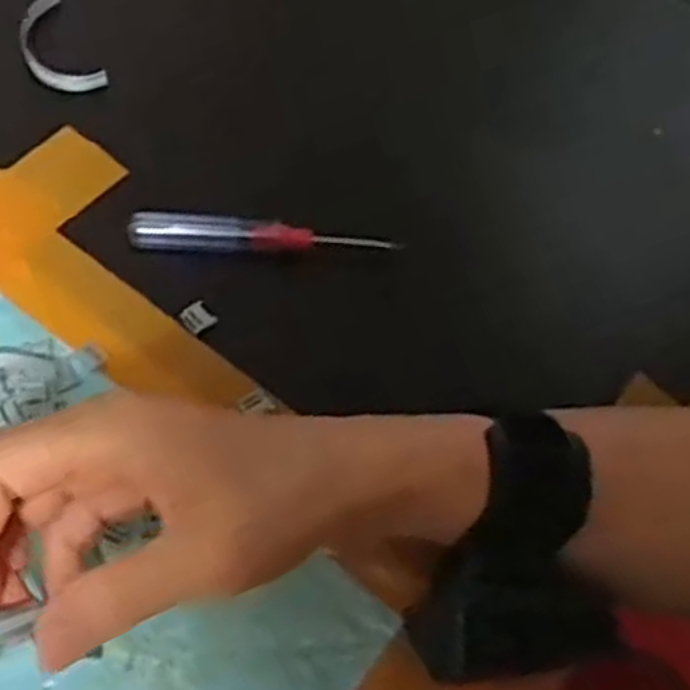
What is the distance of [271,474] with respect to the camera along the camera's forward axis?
306 millimetres

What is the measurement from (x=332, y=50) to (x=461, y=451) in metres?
0.52

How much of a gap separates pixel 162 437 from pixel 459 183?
1.653 feet

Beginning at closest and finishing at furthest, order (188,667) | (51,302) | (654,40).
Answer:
(188,667) < (51,302) < (654,40)

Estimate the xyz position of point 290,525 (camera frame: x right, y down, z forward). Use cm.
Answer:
(-1.7, 5.6, 30.0)

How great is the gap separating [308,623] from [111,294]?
169mm

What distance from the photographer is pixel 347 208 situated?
2.719 ft

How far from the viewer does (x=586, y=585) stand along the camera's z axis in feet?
1.19

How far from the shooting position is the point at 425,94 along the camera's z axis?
740 millimetres

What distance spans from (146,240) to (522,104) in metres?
0.35

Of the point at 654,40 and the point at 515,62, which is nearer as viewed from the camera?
the point at 654,40

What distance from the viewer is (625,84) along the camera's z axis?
0.64 m

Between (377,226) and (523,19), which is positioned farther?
(377,226)

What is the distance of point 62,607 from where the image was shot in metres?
0.26

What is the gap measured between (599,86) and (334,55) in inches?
8.68

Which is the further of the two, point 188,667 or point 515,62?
point 515,62

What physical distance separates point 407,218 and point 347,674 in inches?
18.94

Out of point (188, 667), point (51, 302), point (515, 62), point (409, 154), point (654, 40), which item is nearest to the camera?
point (188, 667)

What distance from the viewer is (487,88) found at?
711mm

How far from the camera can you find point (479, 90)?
0.71 meters

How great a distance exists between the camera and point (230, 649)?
0.35m

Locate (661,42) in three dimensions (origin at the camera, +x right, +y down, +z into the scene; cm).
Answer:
(18.3, -17.8, 61.3)

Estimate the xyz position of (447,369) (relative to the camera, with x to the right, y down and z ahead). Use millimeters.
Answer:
(81, 20, 800)
